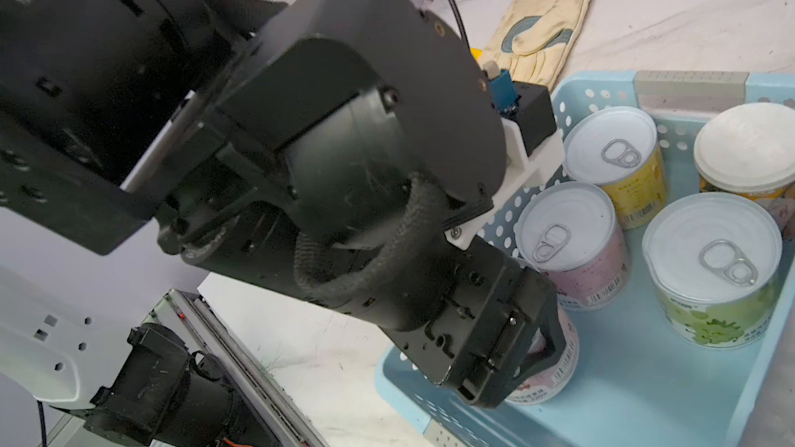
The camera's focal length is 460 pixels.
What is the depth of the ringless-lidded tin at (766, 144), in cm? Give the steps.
Physical span ~ 6.4 cm
Edges: (739, 195), (787, 106)
Span in pixels = sqrt((787 - 739)**2 + (195 - 106)**2) = 101 px
Depth = focal length * physical span / span in pixels = 460 * 6.4 / 101 = 29.1 cm
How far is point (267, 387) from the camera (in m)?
0.493
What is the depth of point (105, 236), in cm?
13.7
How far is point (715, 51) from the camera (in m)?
0.450
